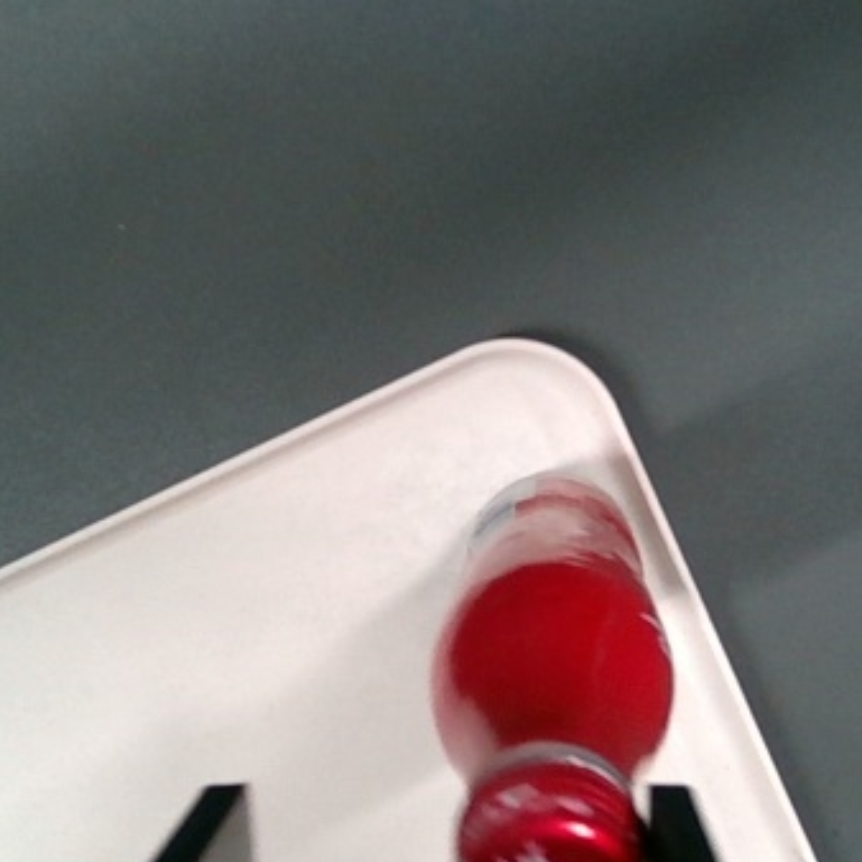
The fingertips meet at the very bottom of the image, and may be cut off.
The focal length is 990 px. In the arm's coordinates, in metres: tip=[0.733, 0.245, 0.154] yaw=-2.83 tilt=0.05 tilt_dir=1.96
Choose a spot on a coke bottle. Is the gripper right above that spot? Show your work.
Coke bottle: pixel (554, 705)
Going straight down, the gripper lands at: (443, 752)
Offset right in the image: about 0.020 m
Offset up in the image: about 0.013 m
Image right, in the arm's axes = (cos(yaw), sin(yaw)) = (cos(-2.83), sin(-2.83)) = (-0.952, -0.307)
Image up, in the arm's axes = (-sin(yaw), cos(yaw)) = (0.307, -0.952)
Move = offset right * image right + offset up * image up = 0.020 * (-0.952, -0.307) + 0.013 * (0.307, -0.952) = (-0.015, -0.019) m
New position = tip + move = (0.733, 0.245) + (-0.015, -0.019) = (0.718, 0.226) m
Length of the move = sqrt((-0.015)^2 + (-0.019)^2) = 0.024 m
Lined up (within 0.02 m)? 0.024 >= 0.02, so no
